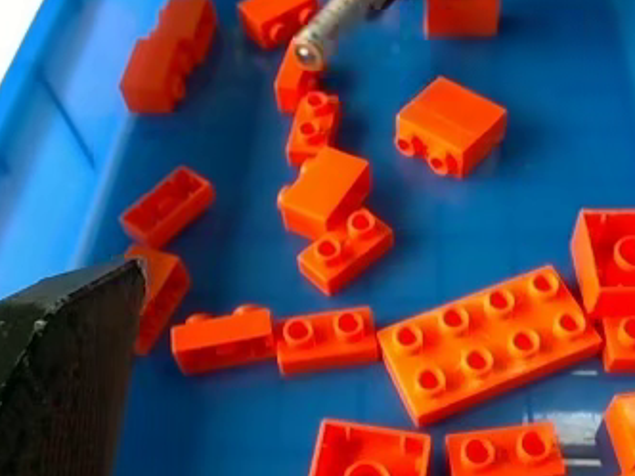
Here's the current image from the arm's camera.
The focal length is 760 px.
**Question:** The spot at pixel (106, 134) is how far from the camera?
(A) 186 millimetres
(B) 287 millimetres
(C) 121 millimetres
(D) 441 millimetres
**Answer:** (B)

**Question:** Give me the difference in range between the spot at pixel (272, 86) and the spot at pixel (381, 197), the first being farther.
(A) 21 millimetres
(B) 41 millimetres
**Answer:** (B)

**Question:** What's the distance to the spot at pixel (570, 4) from the camera position?
(A) 309 millimetres
(B) 156 millimetres
(C) 614 millimetres
**Answer:** (A)

**Question:** How far from the camera would you say the spot at pixel (18, 442) is?
(A) 65 millimetres
(B) 12 millimetres
(C) 38 millimetres
(D) 22 millimetres
**Answer:** (A)

**Question:** From the camera's viewpoint, is the spot at pixel (222, 174) closer in than the spot at pixel (597, 440)?
(A) No
(B) Yes
**Answer:** (A)

